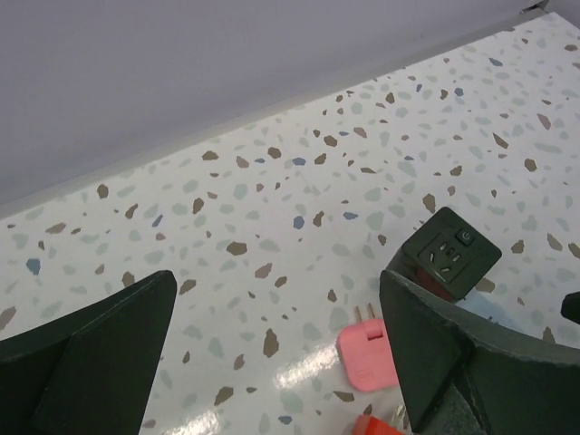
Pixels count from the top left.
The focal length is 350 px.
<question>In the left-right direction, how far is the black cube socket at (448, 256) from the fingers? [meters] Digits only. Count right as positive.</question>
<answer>0.127</answer>
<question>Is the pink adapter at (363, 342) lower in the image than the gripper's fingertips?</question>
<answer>yes</answer>
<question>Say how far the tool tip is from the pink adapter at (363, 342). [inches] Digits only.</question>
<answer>7.6</answer>
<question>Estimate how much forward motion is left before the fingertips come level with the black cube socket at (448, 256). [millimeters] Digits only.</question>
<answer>80</answer>
